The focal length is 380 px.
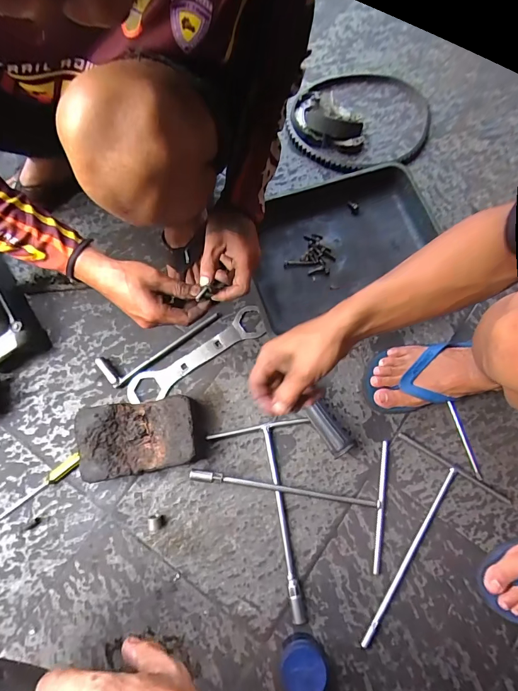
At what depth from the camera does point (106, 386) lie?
634mm

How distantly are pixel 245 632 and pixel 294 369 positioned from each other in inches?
16.66

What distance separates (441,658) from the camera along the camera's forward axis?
544 millimetres

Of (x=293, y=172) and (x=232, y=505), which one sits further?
(x=293, y=172)

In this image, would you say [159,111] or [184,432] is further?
[184,432]

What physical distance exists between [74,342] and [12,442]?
0.608 feet

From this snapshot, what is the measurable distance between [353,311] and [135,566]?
19.49 inches

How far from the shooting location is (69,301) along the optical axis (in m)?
0.673

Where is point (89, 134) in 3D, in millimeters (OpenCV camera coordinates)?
(-120, -150, 267)

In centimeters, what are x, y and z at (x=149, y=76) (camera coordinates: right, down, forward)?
(-8.2, -20.2, 28.3)

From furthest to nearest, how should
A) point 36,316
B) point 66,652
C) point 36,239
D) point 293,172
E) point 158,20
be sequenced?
1. point 293,172
2. point 36,316
3. point 66,652
4. point 36,239
5. point 158,20

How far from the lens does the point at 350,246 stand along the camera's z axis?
0.698 metres

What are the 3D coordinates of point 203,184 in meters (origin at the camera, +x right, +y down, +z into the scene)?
(-0.057, -0.163, 0.381)

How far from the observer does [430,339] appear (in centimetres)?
66.7

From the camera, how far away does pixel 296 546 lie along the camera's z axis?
578 millimetres

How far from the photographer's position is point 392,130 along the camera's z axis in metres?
0.775

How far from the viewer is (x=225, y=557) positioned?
0.572m

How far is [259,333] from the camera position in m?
0.659

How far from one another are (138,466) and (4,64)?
0.496 metres

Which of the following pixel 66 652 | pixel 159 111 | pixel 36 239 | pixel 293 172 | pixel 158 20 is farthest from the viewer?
pixel 293 172

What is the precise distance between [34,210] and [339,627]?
69.6 centimetres

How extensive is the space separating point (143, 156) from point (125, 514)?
524 millimetres

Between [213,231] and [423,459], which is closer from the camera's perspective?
[213,231]
